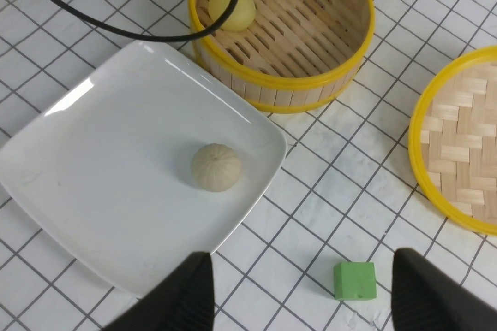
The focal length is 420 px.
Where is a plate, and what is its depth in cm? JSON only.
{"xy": [92, 166], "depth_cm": 45.5}
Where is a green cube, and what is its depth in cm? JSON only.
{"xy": [355, 279], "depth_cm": 41.0}
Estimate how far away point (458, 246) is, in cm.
47.5
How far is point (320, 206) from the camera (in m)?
0.473
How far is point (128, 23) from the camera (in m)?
0.536
